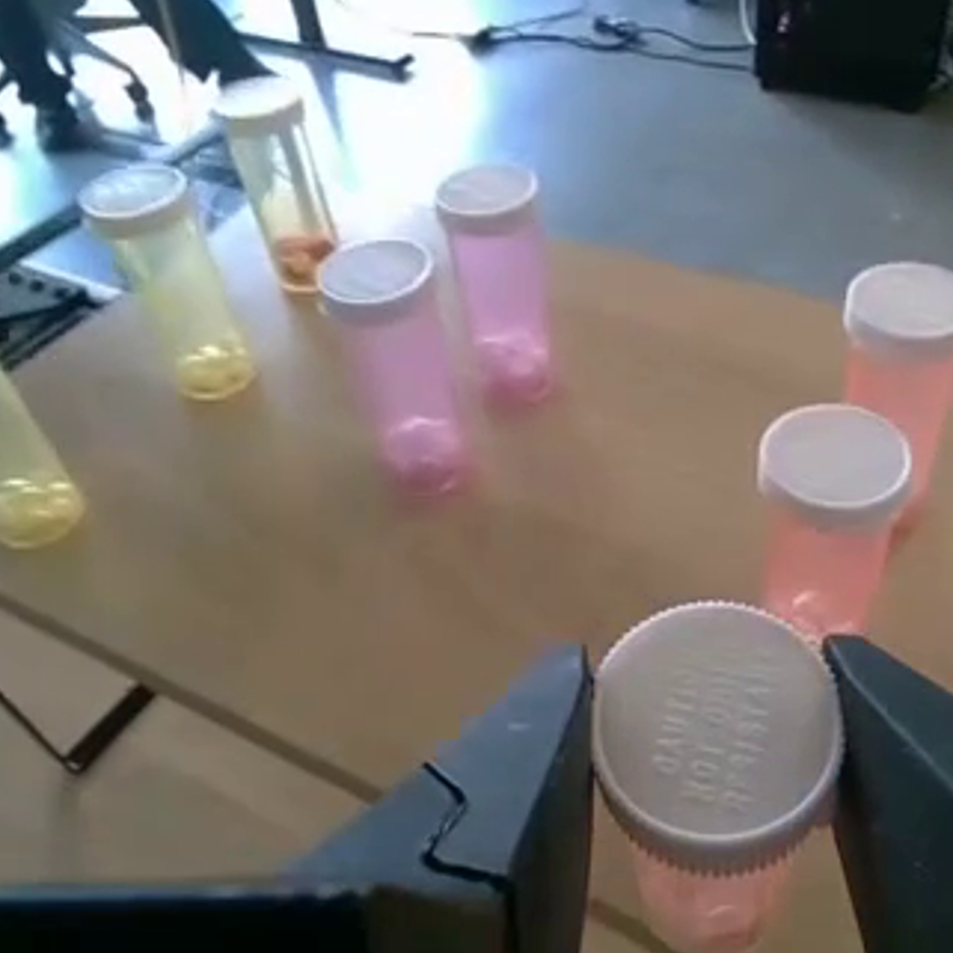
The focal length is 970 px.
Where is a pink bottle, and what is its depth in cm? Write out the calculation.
Position in the image: (835, 458)
Edge pixels: (773, 521), (895, 521)
Span in pixels = 895 - 773 = 122 px
Actual span: about 2.1 cm
Depth = focal length * actual span / span in pixels = 970 * 2.1 / 122 = 16.7 cm
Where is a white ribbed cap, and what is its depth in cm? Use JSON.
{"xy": [909, 316], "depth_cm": 19.3}
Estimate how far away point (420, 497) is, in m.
0.250
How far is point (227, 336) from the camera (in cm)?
27.9
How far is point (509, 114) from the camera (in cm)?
256.0
